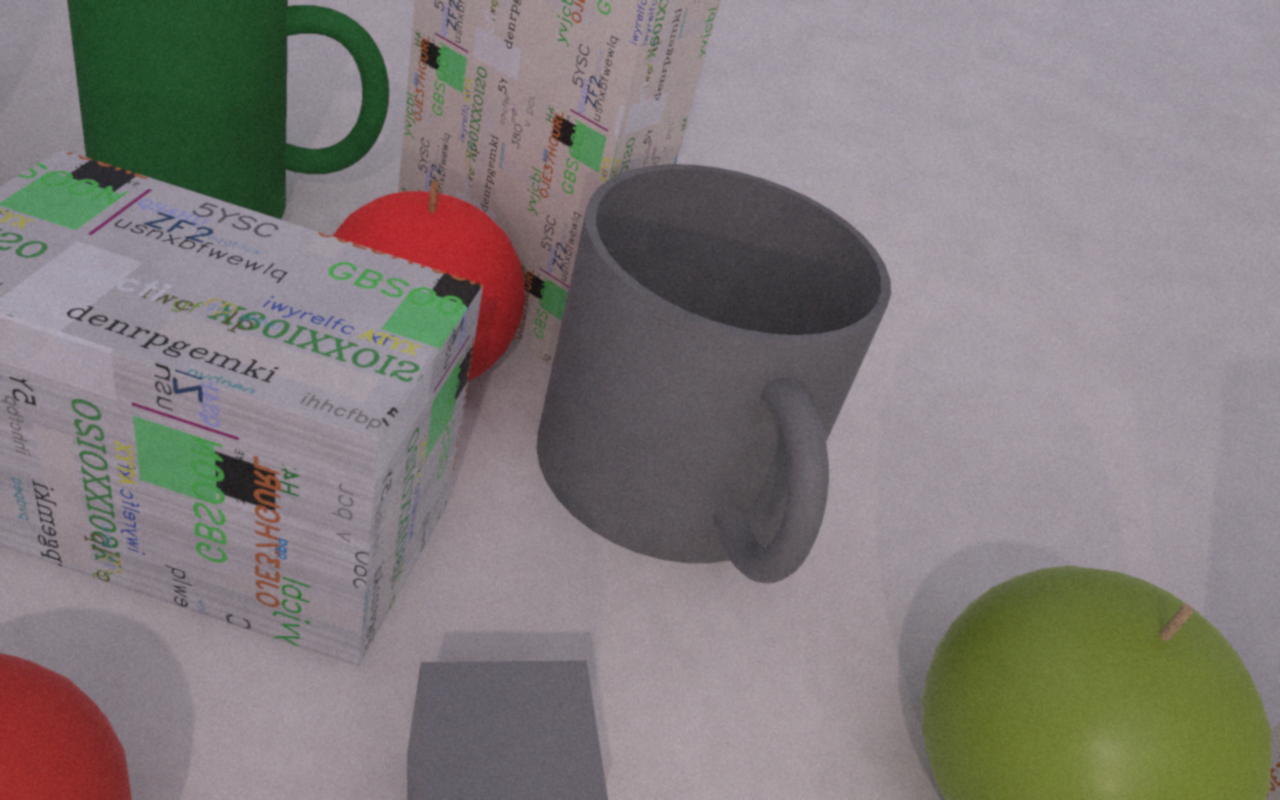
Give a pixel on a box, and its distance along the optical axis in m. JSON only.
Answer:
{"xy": [222, 402], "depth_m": 0.227}

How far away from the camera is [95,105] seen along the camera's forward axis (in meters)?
0.36

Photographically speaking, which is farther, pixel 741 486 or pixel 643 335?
pixel 741 486

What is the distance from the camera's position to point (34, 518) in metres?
0.27

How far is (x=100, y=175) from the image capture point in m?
0.27

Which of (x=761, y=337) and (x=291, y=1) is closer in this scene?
(x=761, y=337)

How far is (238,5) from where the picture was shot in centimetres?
34.4

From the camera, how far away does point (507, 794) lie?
216 mm

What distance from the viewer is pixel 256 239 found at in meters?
0.27

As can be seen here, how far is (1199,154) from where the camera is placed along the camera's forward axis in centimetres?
70.8

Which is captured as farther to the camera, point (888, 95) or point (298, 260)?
point (888, 95)

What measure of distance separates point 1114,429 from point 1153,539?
0.06m

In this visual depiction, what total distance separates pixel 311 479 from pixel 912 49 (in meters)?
0.63

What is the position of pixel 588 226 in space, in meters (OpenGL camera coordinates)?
(-0.014, 0.048, -0.295)

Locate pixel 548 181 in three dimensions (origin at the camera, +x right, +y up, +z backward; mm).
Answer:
(-30, 72, -348)

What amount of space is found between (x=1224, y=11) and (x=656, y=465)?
1.00m

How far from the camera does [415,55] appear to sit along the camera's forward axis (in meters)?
0.36

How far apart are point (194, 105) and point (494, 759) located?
0.821 feet
